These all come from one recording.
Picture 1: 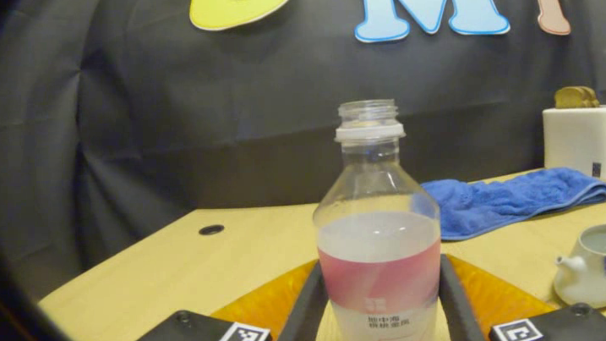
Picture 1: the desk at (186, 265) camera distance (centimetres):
41.9
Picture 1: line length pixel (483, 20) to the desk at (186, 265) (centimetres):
87.3
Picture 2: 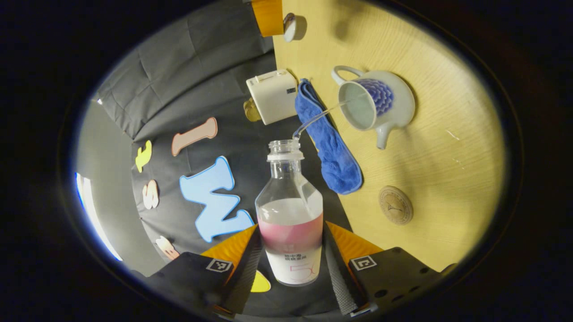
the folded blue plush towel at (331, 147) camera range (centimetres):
39.7
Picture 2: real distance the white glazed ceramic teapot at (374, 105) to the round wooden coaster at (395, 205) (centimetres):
23.9
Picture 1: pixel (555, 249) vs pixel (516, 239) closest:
pixel (555, 249)
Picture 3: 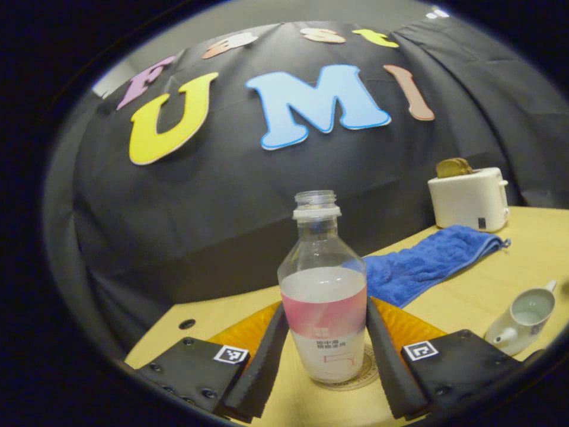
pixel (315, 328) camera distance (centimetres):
10.1
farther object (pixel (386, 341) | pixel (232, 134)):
pixel (232, 134)
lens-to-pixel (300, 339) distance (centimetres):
11.1
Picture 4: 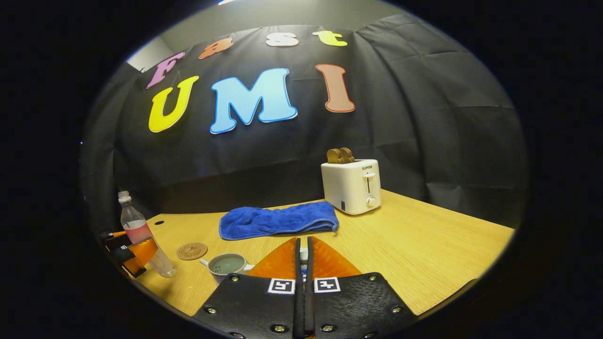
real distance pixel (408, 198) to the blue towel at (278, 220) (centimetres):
43.4
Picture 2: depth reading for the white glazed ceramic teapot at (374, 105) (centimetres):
9.8
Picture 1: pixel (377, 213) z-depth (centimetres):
11.1
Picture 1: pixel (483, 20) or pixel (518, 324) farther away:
pixel (483, 20)
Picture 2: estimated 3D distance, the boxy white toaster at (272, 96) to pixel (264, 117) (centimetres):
10.9
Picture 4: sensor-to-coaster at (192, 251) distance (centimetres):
24.7
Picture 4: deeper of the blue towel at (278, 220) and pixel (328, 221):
blue towel at (278, 220)
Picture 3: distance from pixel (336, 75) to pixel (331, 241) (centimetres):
69.7
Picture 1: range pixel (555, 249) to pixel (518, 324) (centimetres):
28.7
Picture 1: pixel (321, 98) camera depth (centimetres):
59.2
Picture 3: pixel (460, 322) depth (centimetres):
12.6
